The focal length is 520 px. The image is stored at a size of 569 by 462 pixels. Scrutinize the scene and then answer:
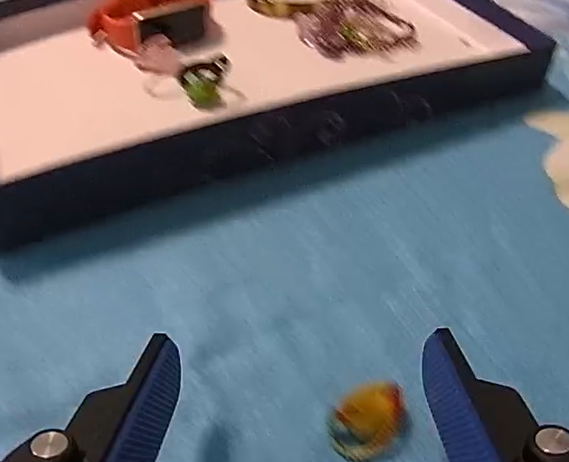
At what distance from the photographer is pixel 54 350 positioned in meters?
0.15

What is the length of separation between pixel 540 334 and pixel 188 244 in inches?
5.10

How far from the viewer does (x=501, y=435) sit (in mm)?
77

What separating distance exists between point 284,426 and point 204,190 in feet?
0.33

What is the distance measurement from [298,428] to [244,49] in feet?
0.70

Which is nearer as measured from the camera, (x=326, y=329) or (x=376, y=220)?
(x=326, y=329)

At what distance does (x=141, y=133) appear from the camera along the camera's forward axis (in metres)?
0.23

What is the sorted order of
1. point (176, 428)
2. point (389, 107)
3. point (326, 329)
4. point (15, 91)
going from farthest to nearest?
point (15, 91)
point (389, 107)
point (326, 329)
point (176, 428)

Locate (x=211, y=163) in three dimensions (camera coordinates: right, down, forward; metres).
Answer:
(-0.028, -0.026, 0.197)

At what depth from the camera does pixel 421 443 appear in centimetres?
13.6

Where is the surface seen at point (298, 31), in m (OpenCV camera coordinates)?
(0.008, -0.118, 0.290)

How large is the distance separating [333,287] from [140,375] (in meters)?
0.09

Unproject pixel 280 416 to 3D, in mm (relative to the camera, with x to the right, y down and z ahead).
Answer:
(-1, 53, 142)

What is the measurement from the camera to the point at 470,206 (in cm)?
20.2

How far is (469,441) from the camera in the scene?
0.08 meters

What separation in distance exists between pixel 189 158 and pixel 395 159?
8.9 cm

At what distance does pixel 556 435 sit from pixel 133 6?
314 millimetres

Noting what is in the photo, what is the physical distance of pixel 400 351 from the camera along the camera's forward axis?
0.16 metres

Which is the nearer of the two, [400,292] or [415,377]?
[415,377]

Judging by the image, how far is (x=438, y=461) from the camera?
0.13 m

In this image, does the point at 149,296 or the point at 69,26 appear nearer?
the point at 149,296

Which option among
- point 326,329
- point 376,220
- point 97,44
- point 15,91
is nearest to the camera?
point 326,329

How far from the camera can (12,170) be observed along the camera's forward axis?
206 mm
